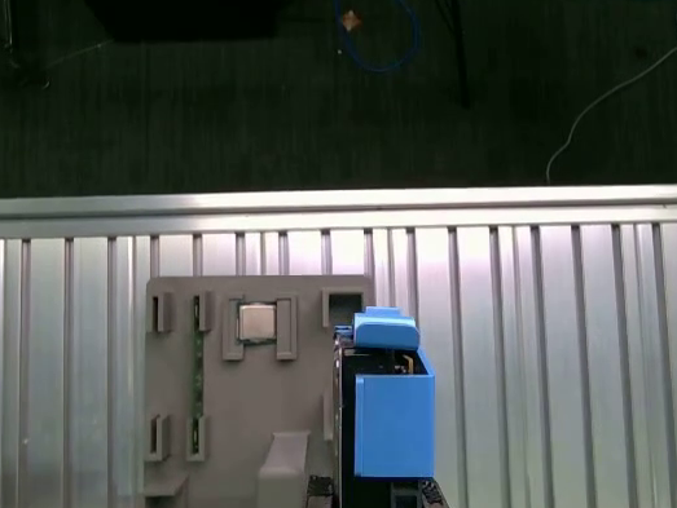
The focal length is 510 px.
From where this photo was taken, how far away is the grey fixture block at column 245, row 392? 45.1 cm
How far into the scene is the surface at column 580, row 495, counting from the camera? 45.5 cm
What is the distance between the camera and the surface at column 552, row 177? 132.6 cm
Which of the surface at column 571, row 469 and the surface at column 390, row 348 is the camera farther from? The surface at column 571, row 469
